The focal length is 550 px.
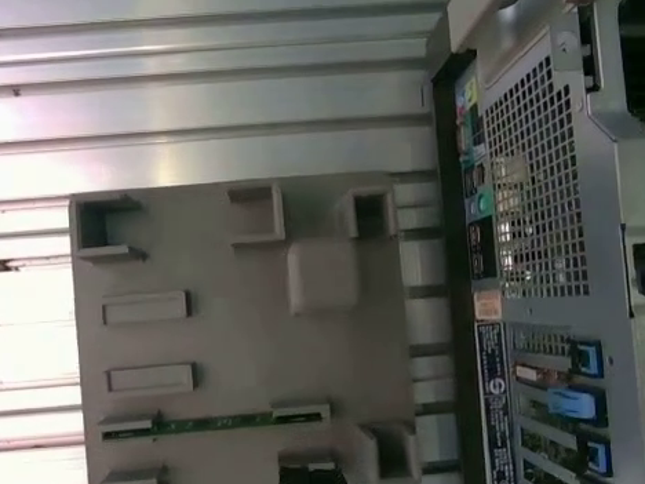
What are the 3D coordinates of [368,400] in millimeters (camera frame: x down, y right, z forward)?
(105, 30, 357)

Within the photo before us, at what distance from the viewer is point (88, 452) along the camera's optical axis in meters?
0.333

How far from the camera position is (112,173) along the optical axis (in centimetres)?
36.3

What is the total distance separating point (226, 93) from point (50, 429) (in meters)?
0.256

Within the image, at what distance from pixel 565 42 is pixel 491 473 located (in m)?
0.257

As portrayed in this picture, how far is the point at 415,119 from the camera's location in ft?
1.283

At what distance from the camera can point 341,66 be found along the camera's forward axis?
0.389 meters

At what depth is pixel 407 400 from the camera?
360 mm

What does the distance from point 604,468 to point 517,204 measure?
13.5 centimetres

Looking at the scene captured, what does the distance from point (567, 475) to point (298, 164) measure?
24.5 cm

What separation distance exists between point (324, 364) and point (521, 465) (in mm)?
139

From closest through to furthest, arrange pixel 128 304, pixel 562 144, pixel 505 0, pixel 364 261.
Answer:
pixel 562 144
pixel 505 0
pixel 128 304
pixel 364 261

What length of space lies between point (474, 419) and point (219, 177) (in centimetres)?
23.3

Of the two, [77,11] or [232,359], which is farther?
[77,11]

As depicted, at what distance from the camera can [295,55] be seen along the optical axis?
386 mm

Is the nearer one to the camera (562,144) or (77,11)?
(562,144)

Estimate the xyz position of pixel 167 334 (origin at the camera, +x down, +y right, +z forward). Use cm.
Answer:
(6.0, -10.1, 34.6)

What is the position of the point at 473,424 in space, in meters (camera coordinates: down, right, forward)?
(0.119, 0.099, 0.359)

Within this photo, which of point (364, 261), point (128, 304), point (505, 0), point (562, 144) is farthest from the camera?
point (364, 261)

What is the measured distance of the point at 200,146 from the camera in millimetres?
371

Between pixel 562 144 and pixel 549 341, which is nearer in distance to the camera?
pixel 562 144

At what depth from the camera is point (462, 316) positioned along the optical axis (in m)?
0.362

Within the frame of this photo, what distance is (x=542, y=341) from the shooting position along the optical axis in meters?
0.299
